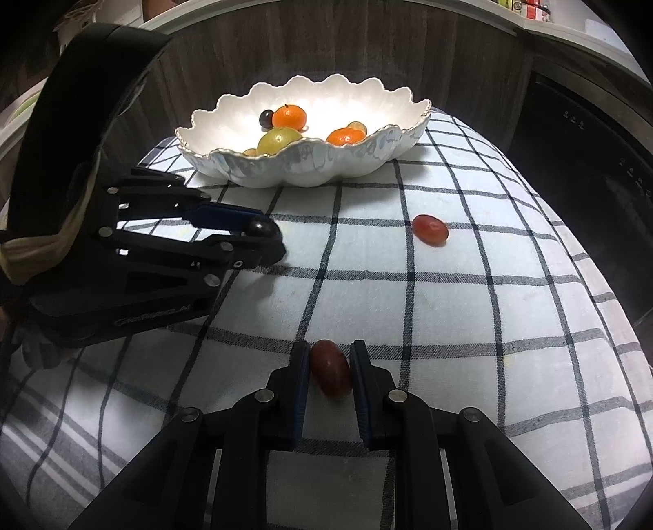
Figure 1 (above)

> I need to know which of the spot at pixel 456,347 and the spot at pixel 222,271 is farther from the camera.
spot at pixel 456,347
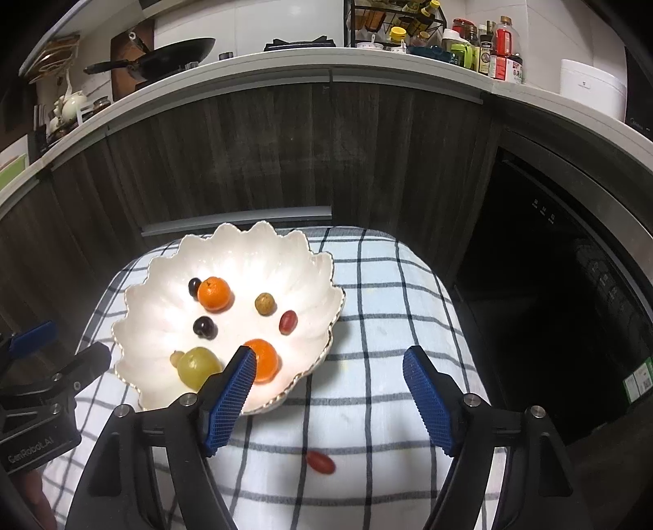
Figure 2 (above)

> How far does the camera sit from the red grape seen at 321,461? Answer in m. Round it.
0.18
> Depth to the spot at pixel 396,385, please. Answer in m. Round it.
0.24
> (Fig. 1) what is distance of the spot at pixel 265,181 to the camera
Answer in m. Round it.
0.19
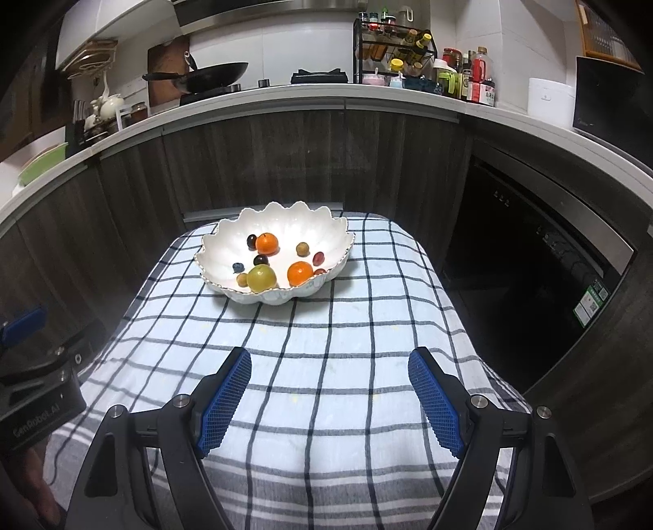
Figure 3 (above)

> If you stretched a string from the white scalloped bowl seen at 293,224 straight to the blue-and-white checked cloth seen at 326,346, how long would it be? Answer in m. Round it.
0.30
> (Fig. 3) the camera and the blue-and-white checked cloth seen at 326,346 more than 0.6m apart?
nope
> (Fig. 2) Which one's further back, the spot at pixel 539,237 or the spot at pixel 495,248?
spot at pixel 495,248
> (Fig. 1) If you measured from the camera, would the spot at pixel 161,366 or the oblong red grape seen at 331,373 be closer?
oblong red grape seen at 331,373
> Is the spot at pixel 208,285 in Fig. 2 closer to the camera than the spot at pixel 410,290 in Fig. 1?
nope
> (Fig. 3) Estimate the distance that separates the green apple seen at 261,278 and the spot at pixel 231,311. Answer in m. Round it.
0.08
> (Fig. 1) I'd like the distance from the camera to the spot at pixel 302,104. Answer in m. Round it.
0.32
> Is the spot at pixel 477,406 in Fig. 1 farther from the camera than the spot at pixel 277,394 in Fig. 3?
nope
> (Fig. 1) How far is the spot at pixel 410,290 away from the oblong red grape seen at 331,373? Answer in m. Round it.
0.08
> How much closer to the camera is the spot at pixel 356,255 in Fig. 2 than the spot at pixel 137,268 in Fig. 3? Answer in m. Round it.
0.55
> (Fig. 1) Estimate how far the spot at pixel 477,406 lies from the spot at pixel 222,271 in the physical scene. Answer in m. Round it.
0.15
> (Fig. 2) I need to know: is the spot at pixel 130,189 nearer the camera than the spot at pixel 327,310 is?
nope
